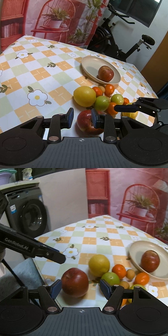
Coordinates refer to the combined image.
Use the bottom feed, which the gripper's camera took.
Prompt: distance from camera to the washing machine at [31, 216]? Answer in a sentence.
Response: The distance between the lens and the washing machine at [31, 216] is 1036 millimetres.

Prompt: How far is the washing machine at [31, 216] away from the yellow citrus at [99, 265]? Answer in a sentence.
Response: The estimated distance from the yellow citrus at [99, 265] to the washing machine at [31, 216] is 1181 millimetres.

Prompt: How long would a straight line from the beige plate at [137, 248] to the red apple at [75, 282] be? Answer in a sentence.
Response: The red apple at [75, 282] lies at a distance from the beige plate at [137, 248] of about 281 millimetres.

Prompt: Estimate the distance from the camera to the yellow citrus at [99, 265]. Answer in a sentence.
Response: Measured from the camera, the yellow citrus at [99, 265] is 222 millimetres away.

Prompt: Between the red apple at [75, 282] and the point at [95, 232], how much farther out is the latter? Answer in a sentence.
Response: The range offset of the point at [95, 232] beyond the red apple at [75, 282] is 286 millimetres.

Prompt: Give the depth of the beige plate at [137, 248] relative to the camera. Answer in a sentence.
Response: Measured from the camera, the beige plate at [137, 248] is 327 millimetres away.

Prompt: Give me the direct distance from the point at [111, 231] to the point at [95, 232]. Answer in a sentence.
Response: A straight line from the point at [111, 231] to the point at [95, 232] would be 83 millimetres long.

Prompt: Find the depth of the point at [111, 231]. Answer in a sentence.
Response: As far as I can tell, the point at [111, 231] is 461 millimetres from the camera.

